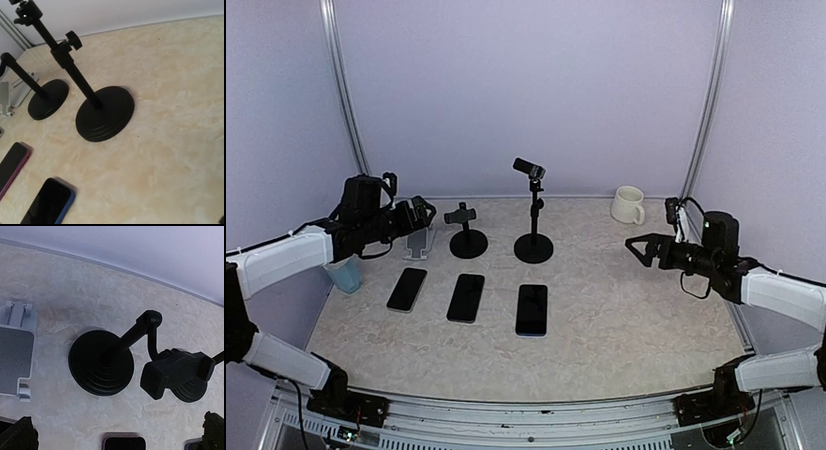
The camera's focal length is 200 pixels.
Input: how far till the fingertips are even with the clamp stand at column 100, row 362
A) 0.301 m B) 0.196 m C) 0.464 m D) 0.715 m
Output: B
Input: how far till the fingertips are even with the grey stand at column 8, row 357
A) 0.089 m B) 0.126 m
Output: B
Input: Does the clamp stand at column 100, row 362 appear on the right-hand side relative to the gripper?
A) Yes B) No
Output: B
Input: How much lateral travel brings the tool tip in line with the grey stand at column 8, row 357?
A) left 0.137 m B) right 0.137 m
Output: A
